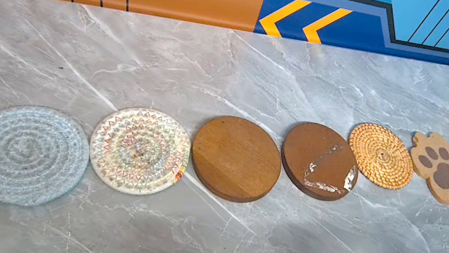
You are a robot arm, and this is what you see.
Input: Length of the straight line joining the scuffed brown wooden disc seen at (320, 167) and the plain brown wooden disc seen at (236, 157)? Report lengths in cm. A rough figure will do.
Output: 11
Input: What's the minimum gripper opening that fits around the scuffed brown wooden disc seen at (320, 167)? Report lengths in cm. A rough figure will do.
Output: 11
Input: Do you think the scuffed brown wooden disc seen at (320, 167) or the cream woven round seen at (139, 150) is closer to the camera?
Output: cream woven round
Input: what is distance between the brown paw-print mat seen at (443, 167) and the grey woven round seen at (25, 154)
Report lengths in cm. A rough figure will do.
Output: 55
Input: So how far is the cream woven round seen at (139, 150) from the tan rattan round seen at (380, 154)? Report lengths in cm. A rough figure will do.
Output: 33
